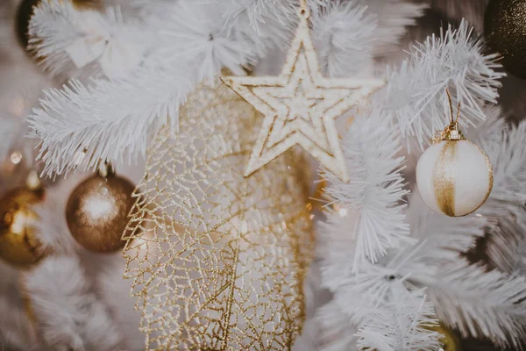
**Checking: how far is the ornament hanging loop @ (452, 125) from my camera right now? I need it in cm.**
33.8 centimetres.

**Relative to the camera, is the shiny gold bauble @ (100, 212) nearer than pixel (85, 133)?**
No.

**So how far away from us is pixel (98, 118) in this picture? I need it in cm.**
35.9 centimetres.

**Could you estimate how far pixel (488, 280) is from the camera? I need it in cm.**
38.1 centimetres.

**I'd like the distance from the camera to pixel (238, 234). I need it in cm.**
35.6 centimetres.

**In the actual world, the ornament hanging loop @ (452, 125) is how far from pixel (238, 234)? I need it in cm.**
16.2 centimetres.

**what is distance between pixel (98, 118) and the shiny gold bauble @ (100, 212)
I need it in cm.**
10.8 centimetres.

